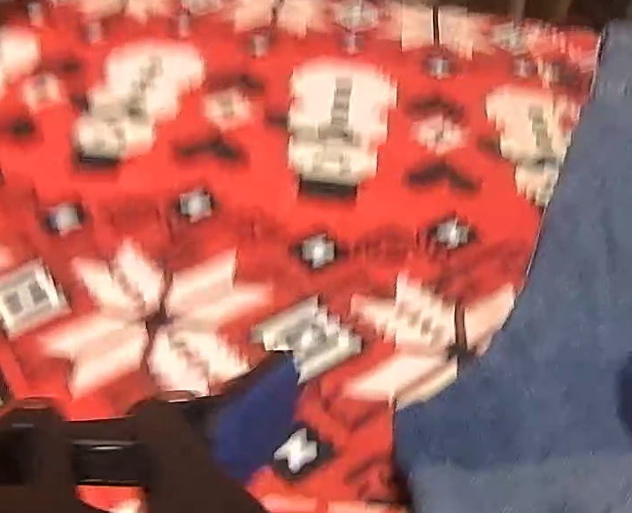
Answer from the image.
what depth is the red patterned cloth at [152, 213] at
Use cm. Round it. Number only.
33
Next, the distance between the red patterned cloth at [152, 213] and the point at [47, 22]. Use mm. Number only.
259
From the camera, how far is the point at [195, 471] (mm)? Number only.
82
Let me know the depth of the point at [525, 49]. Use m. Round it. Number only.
0.49
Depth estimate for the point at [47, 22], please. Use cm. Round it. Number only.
48
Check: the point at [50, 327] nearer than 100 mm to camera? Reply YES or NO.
NO
